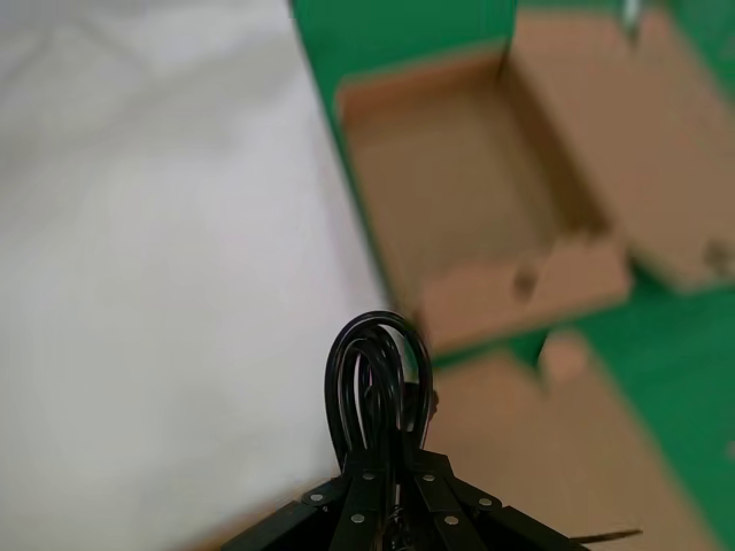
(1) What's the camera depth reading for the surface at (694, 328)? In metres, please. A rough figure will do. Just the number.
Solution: 0.39
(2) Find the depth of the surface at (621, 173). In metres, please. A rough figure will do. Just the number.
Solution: 0.40
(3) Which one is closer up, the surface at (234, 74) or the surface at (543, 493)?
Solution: surface at (543, 493)
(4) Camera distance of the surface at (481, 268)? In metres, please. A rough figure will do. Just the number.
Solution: 0.35
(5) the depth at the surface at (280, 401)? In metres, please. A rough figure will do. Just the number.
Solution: 0.37
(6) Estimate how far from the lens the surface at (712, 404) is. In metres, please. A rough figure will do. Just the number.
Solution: 0.37
